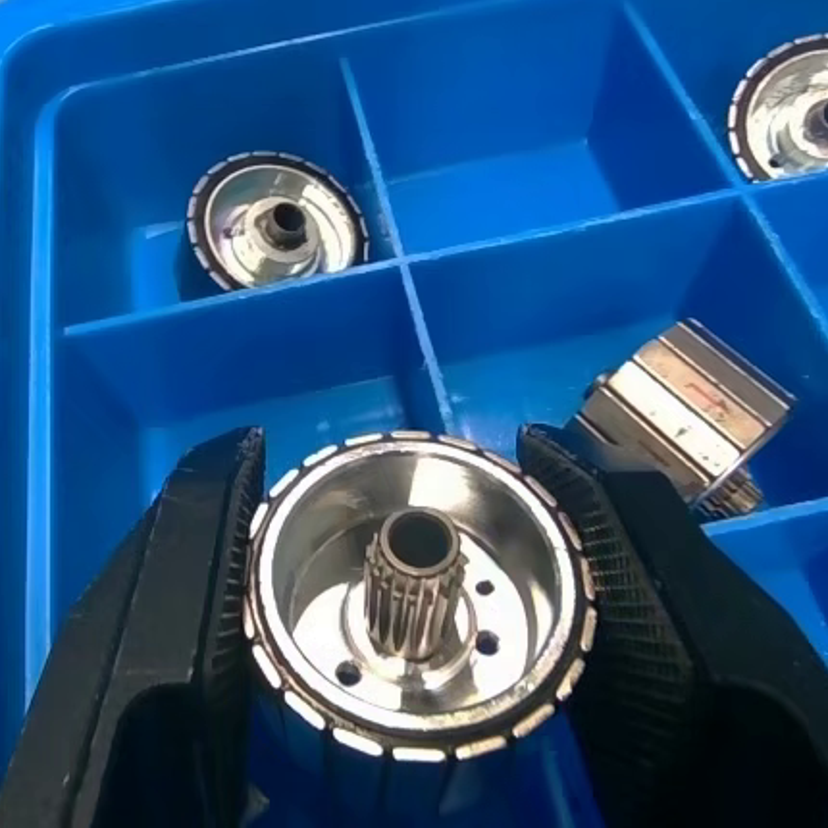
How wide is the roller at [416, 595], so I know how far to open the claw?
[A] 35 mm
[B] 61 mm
[A]
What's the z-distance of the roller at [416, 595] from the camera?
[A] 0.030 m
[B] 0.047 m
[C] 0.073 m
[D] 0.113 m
[C]
